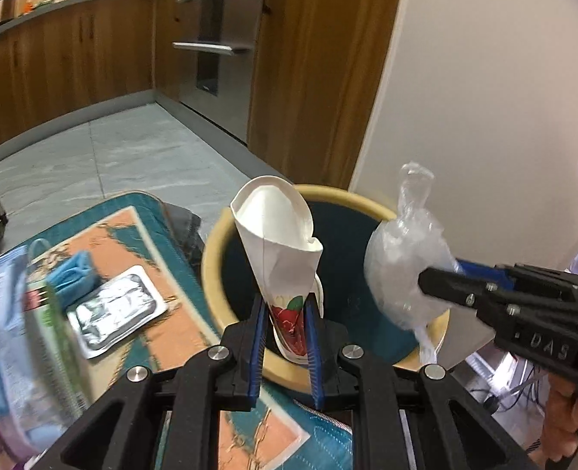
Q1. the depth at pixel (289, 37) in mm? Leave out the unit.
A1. 457

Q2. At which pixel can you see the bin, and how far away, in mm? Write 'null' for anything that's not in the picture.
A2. (218, 257), 238 millimeters

